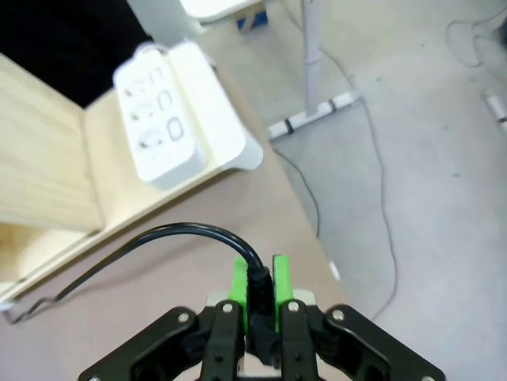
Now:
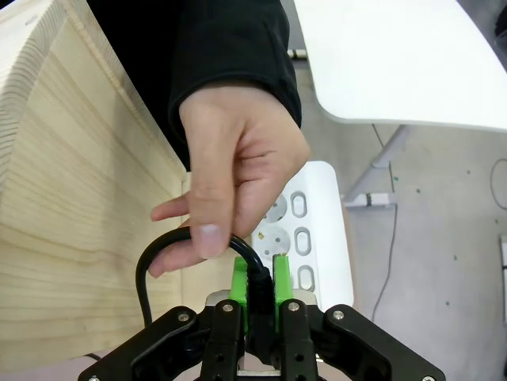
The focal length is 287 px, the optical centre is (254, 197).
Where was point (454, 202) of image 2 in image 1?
[420, 76]
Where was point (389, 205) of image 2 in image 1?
[354, 102]
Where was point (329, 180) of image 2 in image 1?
[191, 54]
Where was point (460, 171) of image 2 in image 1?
[414, 47]
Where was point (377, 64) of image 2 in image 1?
out of view
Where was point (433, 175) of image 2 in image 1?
[388, 60]
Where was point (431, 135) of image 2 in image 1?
[370, 25]
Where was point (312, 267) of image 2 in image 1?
[179, 117]
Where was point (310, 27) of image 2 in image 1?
out of view
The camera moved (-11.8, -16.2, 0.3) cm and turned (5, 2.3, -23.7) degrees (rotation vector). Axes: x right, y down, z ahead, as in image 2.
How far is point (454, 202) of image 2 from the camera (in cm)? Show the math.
In image 1: (420, 76)
Lens distortion: too large to triangulate
Depth by eye ≈ 132.4 cm
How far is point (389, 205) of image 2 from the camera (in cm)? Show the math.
In image 1: (354, 102)
Lens distortion: too large to triangulate
Depth by eye ≈ 133.3 cm
